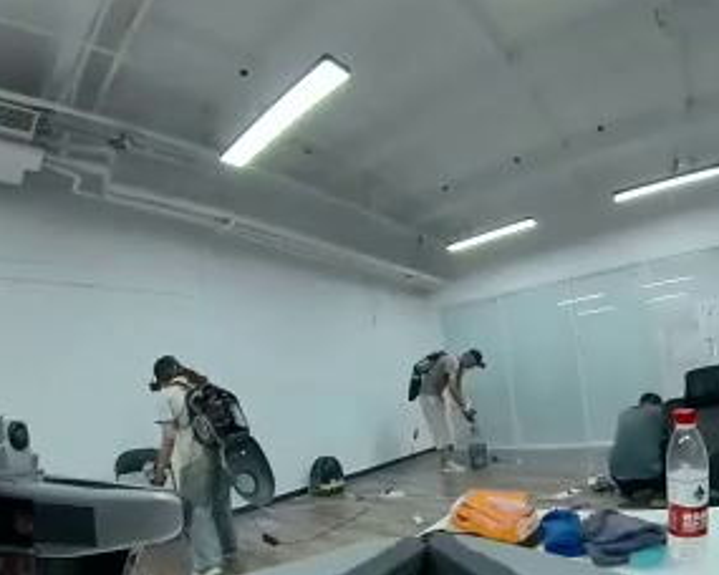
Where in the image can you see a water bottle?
(687, 480)

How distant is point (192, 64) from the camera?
295.1cm

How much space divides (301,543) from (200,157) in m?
3.414

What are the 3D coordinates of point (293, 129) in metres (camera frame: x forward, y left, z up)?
(3.939, 0.699, 1.632)

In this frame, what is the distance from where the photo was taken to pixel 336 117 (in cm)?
380.6

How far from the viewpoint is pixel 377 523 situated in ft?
8.907

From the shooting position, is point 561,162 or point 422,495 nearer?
point 422,495

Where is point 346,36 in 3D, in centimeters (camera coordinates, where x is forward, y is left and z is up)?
(285.6, 15.5, 199.6)

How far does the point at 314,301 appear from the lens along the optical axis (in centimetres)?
475.2

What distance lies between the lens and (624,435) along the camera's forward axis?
86.92 inches

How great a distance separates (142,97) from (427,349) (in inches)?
192.79

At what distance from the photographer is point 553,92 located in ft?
10.876

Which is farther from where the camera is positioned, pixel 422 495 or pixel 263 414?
pixel 263 414

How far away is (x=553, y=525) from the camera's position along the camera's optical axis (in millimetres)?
537

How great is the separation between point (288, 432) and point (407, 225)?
3253 millimetres

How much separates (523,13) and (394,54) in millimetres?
1080

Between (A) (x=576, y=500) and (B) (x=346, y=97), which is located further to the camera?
(B) (x=346, y=97)

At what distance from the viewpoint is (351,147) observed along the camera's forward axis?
4.298 m
